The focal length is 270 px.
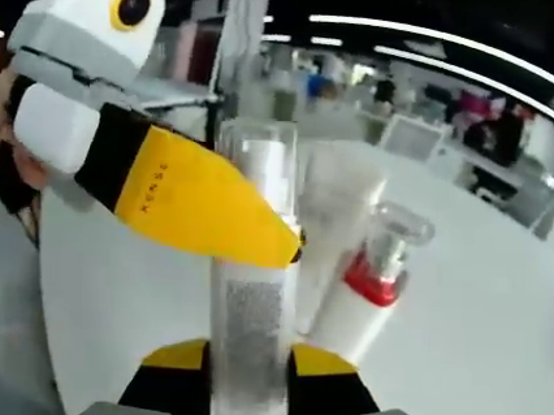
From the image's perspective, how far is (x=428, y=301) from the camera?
1.072ft

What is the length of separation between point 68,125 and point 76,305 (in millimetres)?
257

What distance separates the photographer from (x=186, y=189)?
0.208ft

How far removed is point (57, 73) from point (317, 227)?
0.178 m

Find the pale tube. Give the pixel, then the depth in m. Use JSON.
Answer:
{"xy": [341, 204], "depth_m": 0.174}

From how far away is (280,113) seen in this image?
11.764 feet

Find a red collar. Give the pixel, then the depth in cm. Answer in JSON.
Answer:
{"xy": [372, 282], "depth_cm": 15.3}

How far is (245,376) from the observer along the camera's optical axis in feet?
0.283

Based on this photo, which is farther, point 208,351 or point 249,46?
point 249,46

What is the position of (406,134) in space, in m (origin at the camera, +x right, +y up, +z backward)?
(0.887, 0.494, -1.680)

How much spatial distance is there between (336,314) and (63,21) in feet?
0.730

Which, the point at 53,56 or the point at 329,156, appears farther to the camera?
the point at 329,156

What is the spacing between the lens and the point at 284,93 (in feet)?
11.138

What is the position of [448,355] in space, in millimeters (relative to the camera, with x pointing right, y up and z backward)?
(207, -171, -244)

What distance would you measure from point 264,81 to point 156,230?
12.787 feet

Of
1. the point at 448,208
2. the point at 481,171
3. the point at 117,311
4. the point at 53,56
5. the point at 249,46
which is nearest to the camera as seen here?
the point at 53,56

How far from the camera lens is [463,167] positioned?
2011mm

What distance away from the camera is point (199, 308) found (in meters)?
0.262

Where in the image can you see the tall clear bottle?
(251, 321)

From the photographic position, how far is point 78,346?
0.594ft
